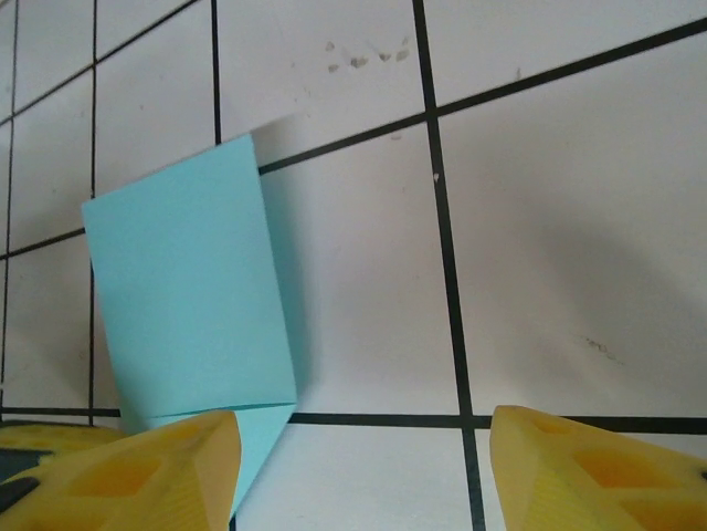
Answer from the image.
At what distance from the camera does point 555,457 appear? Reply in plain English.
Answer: From the viewpoint of this photo, point 555,457 is 2.7 in away.
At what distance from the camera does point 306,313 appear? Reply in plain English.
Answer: From the viewpoint of this photo, point 306,313 is 6.5 in away.
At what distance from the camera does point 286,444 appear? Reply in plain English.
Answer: From the viewpoint of this photo, point 286,444 is 6.5 in away.
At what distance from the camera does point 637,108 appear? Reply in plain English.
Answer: From the viewpoint of this photo, point 637,108 is 4.6 in away.
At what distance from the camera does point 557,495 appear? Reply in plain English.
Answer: From the viewpoint of this photo, point 557,495 is 2.5 in away.
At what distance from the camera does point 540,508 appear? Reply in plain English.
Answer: From the viewpoint of this photo, point 540,508 is 2.7 in away.
